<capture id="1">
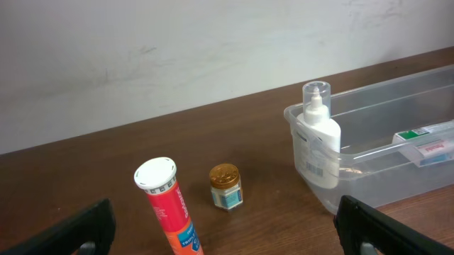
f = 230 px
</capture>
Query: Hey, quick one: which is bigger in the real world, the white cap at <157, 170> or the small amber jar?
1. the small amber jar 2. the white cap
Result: 1
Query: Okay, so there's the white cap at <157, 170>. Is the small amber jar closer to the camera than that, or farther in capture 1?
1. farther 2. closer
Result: 1
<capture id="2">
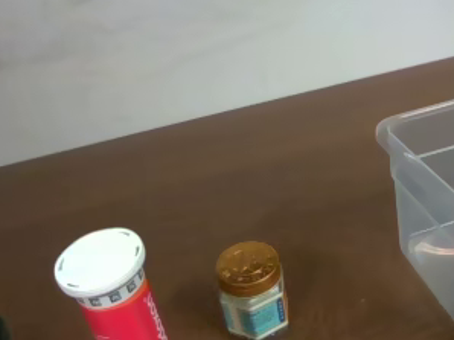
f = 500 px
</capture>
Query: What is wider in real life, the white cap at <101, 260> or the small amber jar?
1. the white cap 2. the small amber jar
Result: 2
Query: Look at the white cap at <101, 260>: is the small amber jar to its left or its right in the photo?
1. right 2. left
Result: 1
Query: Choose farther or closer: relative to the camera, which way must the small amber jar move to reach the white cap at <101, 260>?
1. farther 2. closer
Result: 2
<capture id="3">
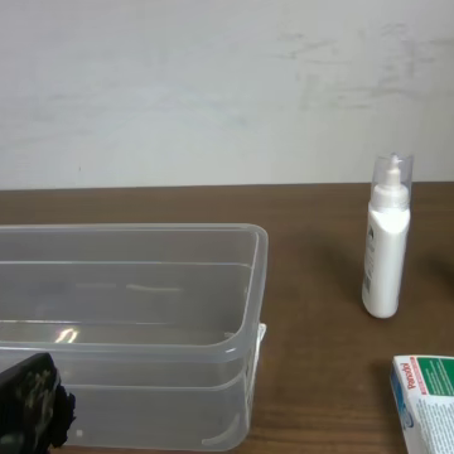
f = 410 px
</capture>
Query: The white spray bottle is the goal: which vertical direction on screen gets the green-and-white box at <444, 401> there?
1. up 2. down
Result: 1
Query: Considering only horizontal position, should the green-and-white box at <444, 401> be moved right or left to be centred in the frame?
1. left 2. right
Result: 1
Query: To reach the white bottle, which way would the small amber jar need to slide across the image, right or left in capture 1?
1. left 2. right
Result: 2
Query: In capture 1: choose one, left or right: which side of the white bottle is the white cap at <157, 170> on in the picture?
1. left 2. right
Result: 1
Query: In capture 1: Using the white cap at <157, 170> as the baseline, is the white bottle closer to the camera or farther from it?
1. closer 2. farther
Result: 2
